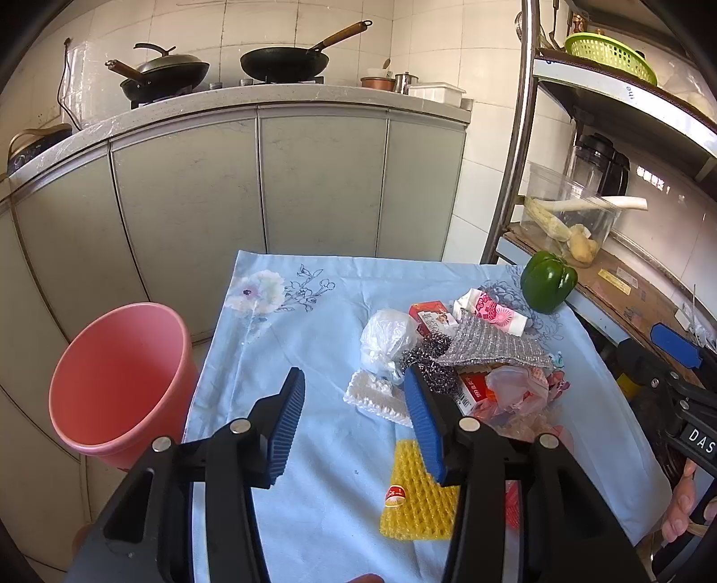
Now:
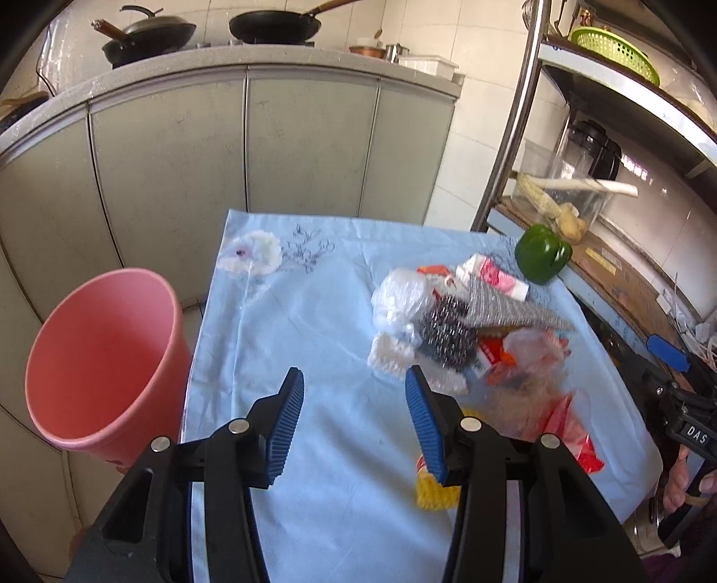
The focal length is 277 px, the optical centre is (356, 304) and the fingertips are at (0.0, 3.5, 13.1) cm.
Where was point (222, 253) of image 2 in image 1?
[230, 292]
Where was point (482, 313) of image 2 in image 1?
[458, 352]
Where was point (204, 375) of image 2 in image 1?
[205, 402]
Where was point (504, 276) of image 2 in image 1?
[502, 309]
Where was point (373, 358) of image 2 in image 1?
[347, 395]
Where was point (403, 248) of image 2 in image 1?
[403, 285]
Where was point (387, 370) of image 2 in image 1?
[362, 406]
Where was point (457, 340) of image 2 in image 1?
[433, 378]
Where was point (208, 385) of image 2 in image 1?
[208, 410]
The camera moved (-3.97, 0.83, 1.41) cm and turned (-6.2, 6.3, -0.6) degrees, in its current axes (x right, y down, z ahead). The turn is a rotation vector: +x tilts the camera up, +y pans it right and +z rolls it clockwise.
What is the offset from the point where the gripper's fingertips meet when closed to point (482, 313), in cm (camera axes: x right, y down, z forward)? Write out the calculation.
Match in image 1: (458, 352)
Lens distortion: small
Corrected for the turn = (458, 352) rotated by (6.2, -6.3, 0.6) degrees = (423, 321)
Disparity in x = 423 - 482 = -59 px
Pixels from centre = 423 - 356 = 67 px
Depth = (focal length × move right - pixels from centre × move ahead) / disparity = (277 × (-3.97) - 67 × 1.41) / (-59) = (-1099.69 - 94.47) / (-59) = -1194.16 / (-59) = 20.2 cm
Right of the camera ≈ 9.9 cm
Down from the camera ≈ 0.7 cm
Offset = (right, down, depth) - fingertips = (9.9, 0.7, 20.2) - (0.0, 3.5, 13.1) = (9.9, -2.8, 7.1) cm
Between the fingers? no
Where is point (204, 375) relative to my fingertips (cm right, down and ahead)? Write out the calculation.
Match in image 1: (205, 402)
Lens distortion: too large to triangulate
Estimated depth ≈ 18.6 cm
Right of the camera ≈ -11.8 cm
Down from the camera ≈ 5.5 cm
Offset = (right, down, depth) - fingertips = (-11.8, 5.5, 18.6) - (0.0, 3.5, 13.1) = (-11.8, 2.0, 5.5) cm
Between the fingers? no
